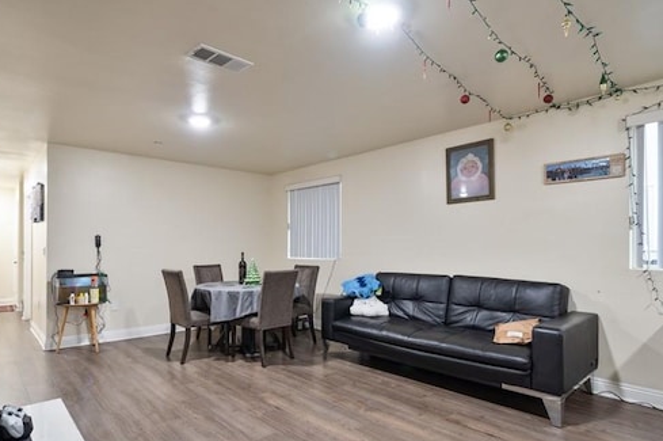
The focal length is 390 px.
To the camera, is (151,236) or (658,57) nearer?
(658,57)

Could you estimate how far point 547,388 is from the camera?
265 cm

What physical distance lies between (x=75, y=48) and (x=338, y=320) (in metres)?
3.14

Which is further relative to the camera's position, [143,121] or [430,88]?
[143,121]

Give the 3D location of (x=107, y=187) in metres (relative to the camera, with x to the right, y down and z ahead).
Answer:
(-2.86, -0.41, 4.87)

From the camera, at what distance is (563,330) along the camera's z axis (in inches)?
106

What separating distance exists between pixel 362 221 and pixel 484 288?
6.12ft

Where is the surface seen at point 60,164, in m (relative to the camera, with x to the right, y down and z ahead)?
(-3.21, -0.65, 4.49)

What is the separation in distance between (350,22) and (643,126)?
253cm

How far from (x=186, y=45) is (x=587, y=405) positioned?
379 cm

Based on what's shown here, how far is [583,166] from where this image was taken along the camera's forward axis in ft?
11.4

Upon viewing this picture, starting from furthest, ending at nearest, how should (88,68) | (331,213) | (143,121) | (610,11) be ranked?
(331,213) > (143,121) > (88,68) > (610,11)

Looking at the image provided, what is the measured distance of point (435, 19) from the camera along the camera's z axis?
2.24m

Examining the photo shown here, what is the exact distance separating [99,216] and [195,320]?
2.06m

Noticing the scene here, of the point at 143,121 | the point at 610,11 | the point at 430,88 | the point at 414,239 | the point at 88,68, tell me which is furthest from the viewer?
the point at 414,239

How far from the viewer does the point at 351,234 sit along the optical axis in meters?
5.32

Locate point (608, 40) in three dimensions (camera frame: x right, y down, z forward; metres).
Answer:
(1.63, -1.06, 2.53)

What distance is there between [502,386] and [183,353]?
2.88m

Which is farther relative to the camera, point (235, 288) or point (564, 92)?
point (235, 288)

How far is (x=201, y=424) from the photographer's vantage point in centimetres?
253

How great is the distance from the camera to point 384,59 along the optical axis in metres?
2.66

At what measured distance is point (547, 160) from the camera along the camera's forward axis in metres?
3.68

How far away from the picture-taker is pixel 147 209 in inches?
205
